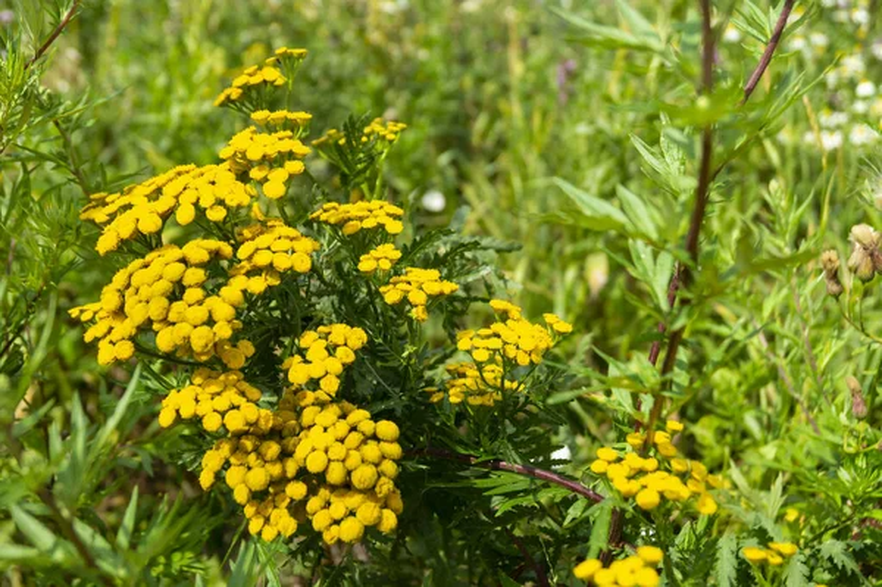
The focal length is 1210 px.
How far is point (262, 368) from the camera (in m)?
0.539
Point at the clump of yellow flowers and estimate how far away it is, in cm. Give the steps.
Location: (282, 321)
Edge pixels: (216, 100), (397, 524)
Span in the image = √((397 − 216)² + (524 − 100)²) = 461 px
Real span ≈ 19.1 cm
Depth = focal length × real span / span in the image = 1210 × 19.1 / 461 = 50.1 cm
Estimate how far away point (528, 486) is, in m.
0.494
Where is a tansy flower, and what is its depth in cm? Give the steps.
Location: (360, 216)
Edge pixels: (310, 215), (400, 216)
Span in the image = √((400 − 310)² + (216 − 215)²) = 90 px
Real span ≈ 3.9 cm
Depth = focal length × real span / span in the image = 1210 × 3.9 / 90 = 52.4 cm
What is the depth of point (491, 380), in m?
0.528
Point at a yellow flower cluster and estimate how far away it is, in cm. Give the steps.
Location: (310, 468)
Edge pixels: (205, 456), (393, 480)
Span in the image = √((393 − 205)² + (480 − 456)²) = 190 px
Real span ≈ 7.5 cm
Depth = focal length × real span / span in the image = 1210 × 7.5 / 190 = 47.8 cm
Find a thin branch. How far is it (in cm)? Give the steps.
Location: (512, 468)
Edge pixels: (407, 450), (603, 497)
Span in the image = √((603 − 407)² + (497 − 450)²) = 202 px
Real span ≈ 8.2 cm
Depth = focal length × real span / span in the image = 1210 × 8.2 / 202 = 49.1 cm
